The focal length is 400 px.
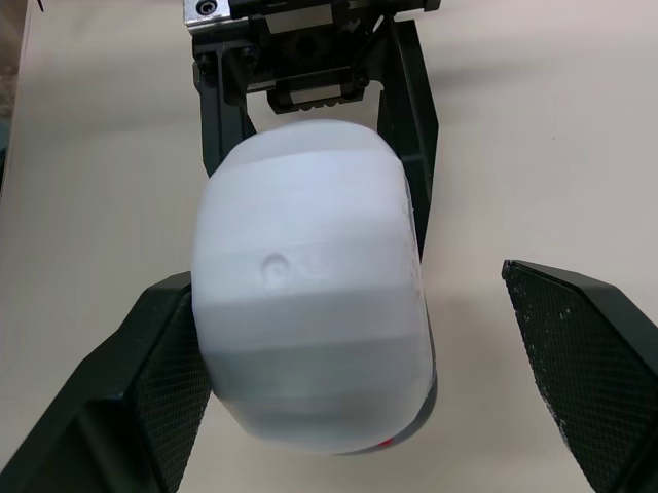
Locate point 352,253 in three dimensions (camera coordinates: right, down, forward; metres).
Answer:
(0.003, 0.001, 0.069)

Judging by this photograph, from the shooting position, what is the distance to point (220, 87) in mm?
118

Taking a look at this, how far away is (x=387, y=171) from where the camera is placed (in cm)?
7.9

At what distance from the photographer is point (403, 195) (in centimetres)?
8.0

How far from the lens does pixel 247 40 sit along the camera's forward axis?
119mm

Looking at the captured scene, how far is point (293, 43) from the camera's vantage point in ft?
0.405

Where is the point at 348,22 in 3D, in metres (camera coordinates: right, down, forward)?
(0.005, -0.067, 0.118)

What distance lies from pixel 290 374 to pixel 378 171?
0.132ft

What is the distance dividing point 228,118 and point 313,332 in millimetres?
78

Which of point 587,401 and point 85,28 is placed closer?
point 587,401

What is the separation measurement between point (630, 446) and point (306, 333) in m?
0.053

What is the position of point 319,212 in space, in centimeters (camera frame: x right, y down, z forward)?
(-0.2, -0.6, 6.9)

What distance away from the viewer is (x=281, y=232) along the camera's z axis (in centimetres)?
6.7

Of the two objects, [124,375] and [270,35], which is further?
[270,35]

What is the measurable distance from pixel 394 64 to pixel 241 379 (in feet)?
0.328

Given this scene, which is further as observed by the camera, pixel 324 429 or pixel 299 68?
pixel 299 68

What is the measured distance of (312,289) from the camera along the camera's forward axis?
2.56 inches

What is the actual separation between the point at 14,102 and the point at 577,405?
28.5 centimetres

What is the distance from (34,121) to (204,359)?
215mm

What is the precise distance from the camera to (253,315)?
6.5 centimetres

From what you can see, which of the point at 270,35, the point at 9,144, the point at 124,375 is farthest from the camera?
the point at 9,144

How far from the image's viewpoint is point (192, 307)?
73mm

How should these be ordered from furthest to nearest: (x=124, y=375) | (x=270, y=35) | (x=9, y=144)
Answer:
1. (x=9, y=144)
2. (x=270, y=35)
3. (x=124, y=375)
